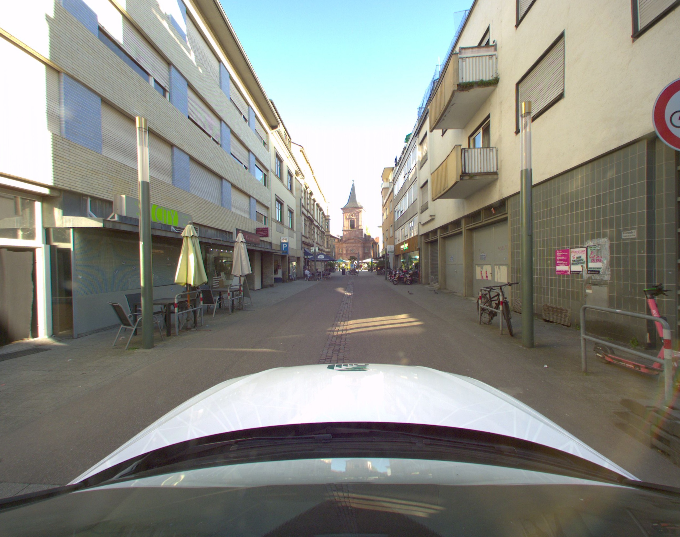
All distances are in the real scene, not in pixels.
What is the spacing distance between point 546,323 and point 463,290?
18.8 ft

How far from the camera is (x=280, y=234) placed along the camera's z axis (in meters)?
22.0

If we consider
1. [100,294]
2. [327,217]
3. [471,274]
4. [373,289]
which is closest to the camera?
[100,294]

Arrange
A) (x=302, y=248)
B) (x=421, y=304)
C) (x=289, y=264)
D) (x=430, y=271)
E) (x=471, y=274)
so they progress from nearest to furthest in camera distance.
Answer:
(x=421, y=304)
(x=471, y=274)
(x=430, y=271)
(x=289, y=264)
(x=302, y=248)

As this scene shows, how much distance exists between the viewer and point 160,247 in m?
8.33

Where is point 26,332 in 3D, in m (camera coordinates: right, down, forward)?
(-6.78, 1.37, 5.43)

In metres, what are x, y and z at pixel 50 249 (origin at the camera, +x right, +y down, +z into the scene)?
(-6.47, -0.38, 5.60)

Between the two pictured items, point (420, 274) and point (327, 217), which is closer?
point (420, 274)

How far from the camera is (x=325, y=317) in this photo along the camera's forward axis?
782 cm

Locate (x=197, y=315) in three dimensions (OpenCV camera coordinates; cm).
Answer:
(-394, 129, 680)

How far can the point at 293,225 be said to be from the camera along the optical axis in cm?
2713

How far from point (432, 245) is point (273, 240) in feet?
39.7

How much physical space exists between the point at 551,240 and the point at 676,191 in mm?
2367

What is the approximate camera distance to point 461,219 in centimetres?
1221

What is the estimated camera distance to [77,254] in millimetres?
5694

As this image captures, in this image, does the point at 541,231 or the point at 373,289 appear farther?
the point at 373,289

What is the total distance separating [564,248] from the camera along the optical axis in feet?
20.1

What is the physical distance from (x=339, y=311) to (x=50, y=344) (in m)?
6.95

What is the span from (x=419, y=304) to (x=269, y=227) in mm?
12958

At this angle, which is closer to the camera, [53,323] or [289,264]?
[53,323]

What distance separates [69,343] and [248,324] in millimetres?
3461

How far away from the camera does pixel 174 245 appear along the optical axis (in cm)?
912

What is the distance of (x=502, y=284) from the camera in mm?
5682
